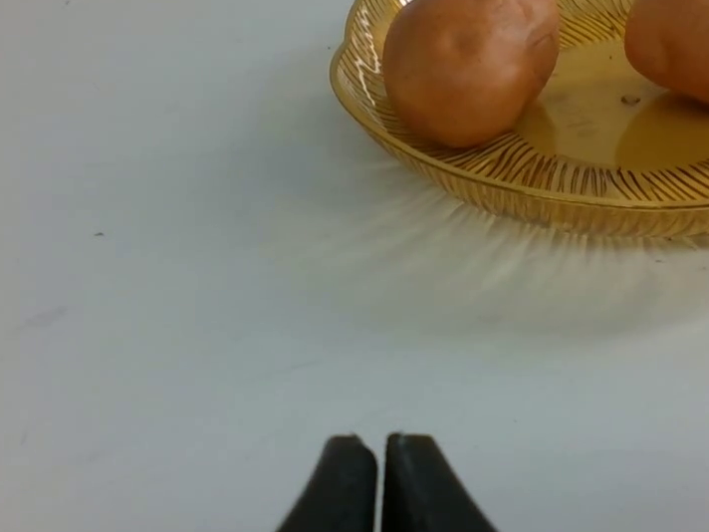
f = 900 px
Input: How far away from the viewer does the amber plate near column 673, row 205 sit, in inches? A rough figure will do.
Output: That's 12 in.
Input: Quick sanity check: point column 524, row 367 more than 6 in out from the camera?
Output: yes
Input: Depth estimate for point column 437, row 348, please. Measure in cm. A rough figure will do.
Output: About 31 cm from the camera.
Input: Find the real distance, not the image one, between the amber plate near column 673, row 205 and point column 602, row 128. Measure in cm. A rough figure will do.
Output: My estimate is 10 cm.
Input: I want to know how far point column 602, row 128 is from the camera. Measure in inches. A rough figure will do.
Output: Roughly 15 in from the viewpoint.
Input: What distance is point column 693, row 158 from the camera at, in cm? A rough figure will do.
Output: Roughly 36 cm.
